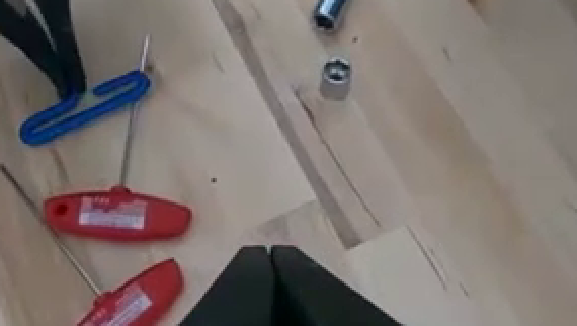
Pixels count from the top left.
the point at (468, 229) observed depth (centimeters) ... 34
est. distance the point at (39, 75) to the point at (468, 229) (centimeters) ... 25
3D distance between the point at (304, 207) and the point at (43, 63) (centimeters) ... 16
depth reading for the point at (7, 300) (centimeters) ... 32
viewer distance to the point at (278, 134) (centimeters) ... 36
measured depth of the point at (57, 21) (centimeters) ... 33
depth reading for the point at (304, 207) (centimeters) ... 34
